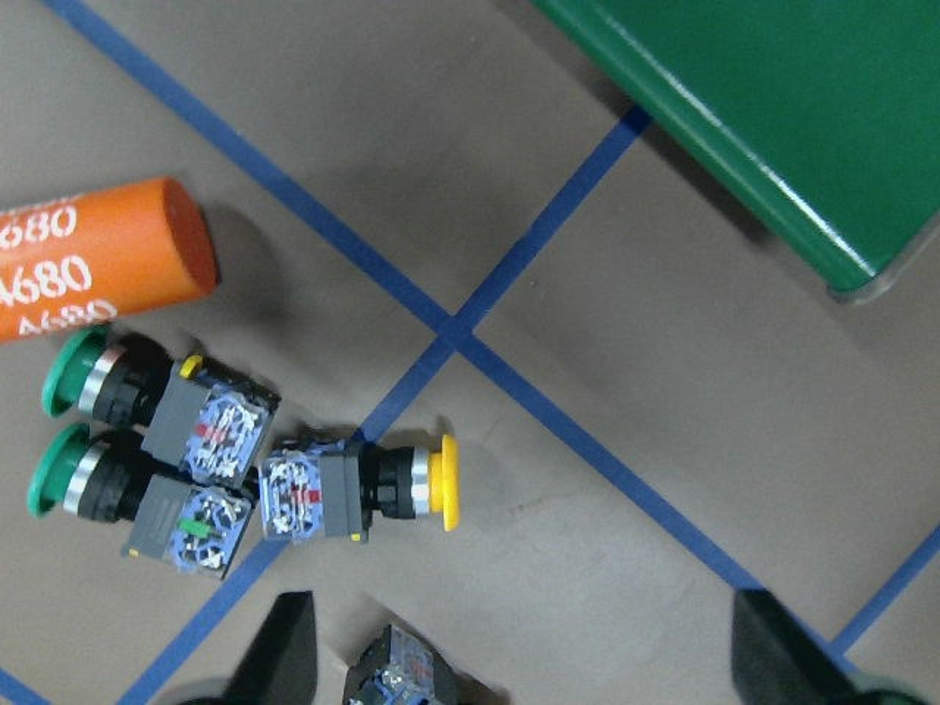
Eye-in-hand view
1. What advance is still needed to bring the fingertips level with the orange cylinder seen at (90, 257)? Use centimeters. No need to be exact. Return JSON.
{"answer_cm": 8}
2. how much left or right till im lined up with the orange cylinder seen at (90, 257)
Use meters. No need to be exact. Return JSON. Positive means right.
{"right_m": -0.14}
